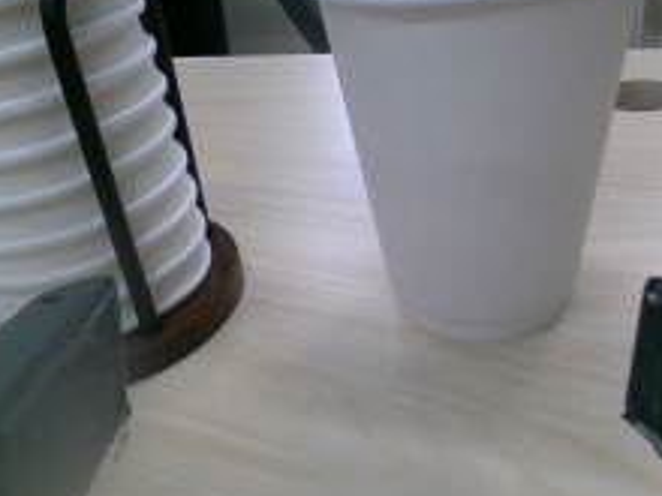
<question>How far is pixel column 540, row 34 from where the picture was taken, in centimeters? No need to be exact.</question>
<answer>15 centimeters.</answer>
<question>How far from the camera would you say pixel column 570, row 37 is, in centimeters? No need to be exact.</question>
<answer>15 centimeters.</answer>
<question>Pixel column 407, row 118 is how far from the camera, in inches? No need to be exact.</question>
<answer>7 inches.</answer>
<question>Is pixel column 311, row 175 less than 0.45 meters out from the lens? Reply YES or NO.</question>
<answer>YES.</answer>
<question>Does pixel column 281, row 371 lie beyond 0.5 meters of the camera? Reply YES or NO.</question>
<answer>NO.</answer>
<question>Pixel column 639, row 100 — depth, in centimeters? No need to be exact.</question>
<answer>36 centimeters.</answer>
